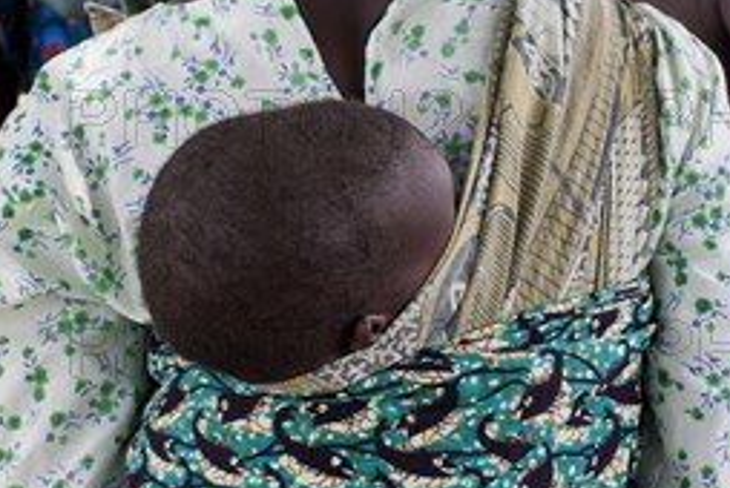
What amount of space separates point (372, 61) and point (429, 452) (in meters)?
0.29

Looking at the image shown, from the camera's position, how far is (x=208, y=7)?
53.9 inches

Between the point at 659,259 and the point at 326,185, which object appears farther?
the point at 659,259

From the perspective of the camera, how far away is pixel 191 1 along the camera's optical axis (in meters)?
1.39

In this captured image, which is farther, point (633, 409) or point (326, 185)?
point (633, 409)

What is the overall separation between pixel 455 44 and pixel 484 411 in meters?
0.27

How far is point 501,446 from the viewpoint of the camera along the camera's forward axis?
131 centimetres

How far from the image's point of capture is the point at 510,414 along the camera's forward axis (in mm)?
1309

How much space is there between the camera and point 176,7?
138 centimetres

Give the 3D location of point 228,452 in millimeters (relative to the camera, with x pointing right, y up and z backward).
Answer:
(-98, -149, -1332)

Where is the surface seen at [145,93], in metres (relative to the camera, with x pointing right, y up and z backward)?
(-0.16, 0.11, -1.35)

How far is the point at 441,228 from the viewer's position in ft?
4.03

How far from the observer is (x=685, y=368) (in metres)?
1.40

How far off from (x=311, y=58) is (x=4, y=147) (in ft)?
0.78

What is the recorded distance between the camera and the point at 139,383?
144cm

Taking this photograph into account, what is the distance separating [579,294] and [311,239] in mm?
242

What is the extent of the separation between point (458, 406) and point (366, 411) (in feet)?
0.21

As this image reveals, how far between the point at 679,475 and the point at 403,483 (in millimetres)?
238

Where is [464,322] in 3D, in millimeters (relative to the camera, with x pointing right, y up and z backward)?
(67, -54, -1262)

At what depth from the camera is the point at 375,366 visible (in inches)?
49.0
